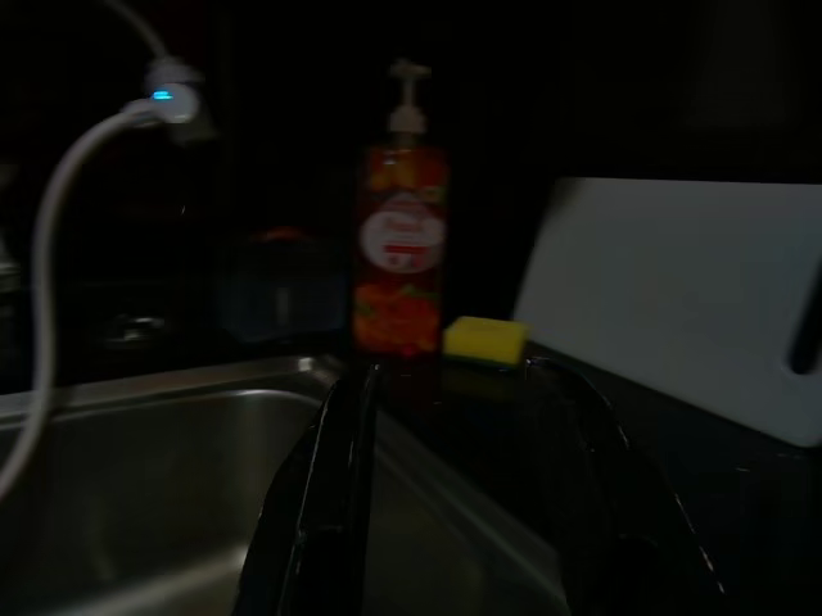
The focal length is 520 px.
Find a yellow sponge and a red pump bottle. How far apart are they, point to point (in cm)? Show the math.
Yellow sponge: pixel (483, 340), depth ≈ 50.2 cm
Red pump bottle: pixel (402, 257), depth ≈ 48.8 cm
Gap in the image plane ≈ 11.1 cm
Depth gap = 50.2 - 48.8 = 1.4 cm
Distance = √(gap in the image plane² + depth gap²) = √(11.1² + 1.4²) = 11.2 cm
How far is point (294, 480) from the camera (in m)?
0.073
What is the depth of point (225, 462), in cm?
48.4
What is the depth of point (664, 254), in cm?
49.5
